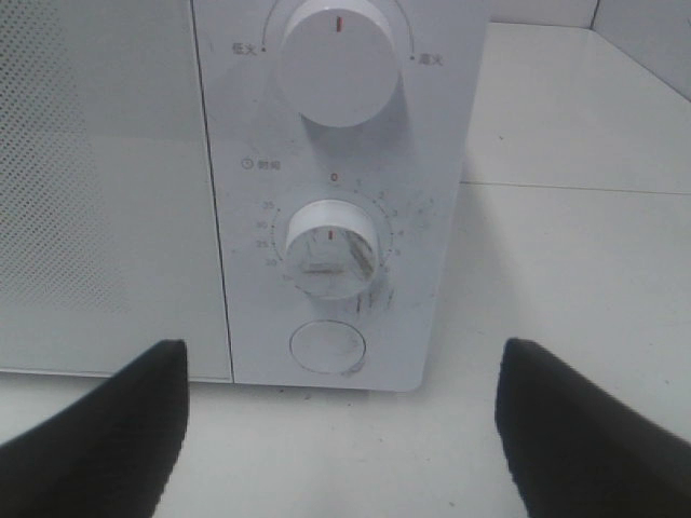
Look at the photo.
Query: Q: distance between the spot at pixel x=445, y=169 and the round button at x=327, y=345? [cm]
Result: about 10.4 centimetres
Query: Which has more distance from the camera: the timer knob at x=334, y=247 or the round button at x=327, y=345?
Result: the round button
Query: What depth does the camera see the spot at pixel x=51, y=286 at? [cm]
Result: about 24.0 centimetres
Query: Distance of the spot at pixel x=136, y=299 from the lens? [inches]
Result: about 9.5 inches
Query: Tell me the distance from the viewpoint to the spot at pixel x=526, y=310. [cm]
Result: about 35.6 centimetres
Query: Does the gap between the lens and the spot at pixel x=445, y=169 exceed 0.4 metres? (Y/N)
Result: N
